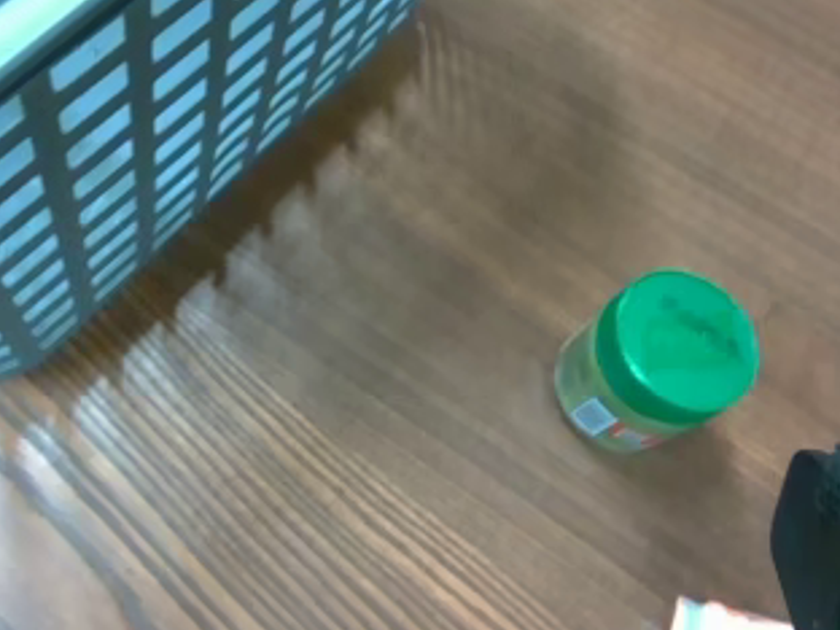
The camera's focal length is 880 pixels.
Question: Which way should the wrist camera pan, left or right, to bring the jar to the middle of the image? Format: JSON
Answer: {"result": "right"}

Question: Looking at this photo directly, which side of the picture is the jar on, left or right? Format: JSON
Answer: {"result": "right"}

